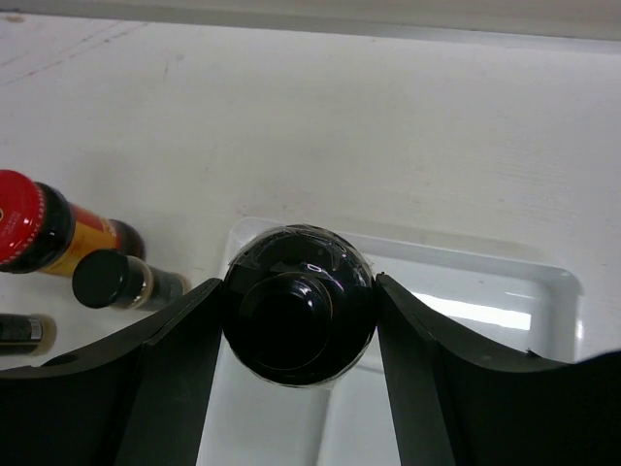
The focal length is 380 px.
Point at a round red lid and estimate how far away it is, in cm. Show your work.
Location: (22, 201)
Opposite edges: (22, 174), (22, 252)
Apparent span = 252 - 174 = 78 px
Physical span ≈ 5.2 cm
Depth = focal length * physical span / apparent span = 380 * 5.2 / 78 = 25.3 cm
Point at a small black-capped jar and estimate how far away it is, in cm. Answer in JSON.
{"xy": [113, 279], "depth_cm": 25.3}
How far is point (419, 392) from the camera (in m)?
0.091
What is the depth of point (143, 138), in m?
0.404
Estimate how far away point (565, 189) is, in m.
0.330
